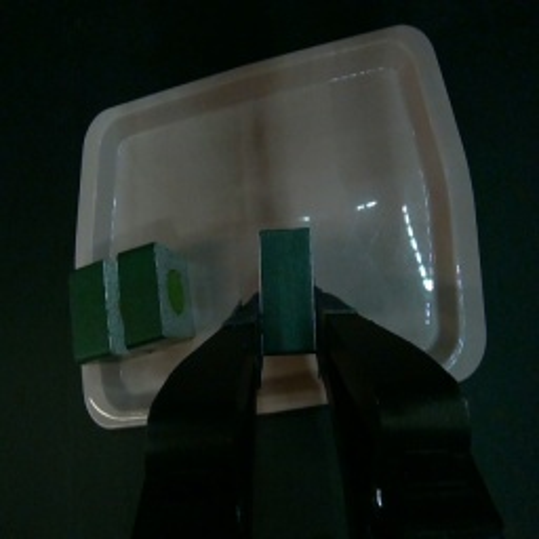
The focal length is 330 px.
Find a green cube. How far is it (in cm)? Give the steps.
Position in the image: (154, 287)
Endpoints: (121, 299), (188, 291)
Apparent size = sqrt((188 - 121)^2 + (299 - 291)^2) = 67 px
Real size ≈ 3.6 cm
Distance from the camera = focal length * real size / apparent size = 330 * 3.6 / 67 = 17.7 cm
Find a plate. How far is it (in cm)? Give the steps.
Position in the image: (354, 142)
Endpoints: (76, 253), (472, 196)
Apparent size = sqrt((472 - 76)^2 + (253 - 196)^2) = 400 px
Real size ≈ 22.9 cm
Distance from the camera = focal length * real size / apparent size = 330 * 22.9 / 400 = 18.9 cm
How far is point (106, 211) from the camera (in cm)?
21.4
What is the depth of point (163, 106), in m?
0.212
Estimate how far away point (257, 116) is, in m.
0.207
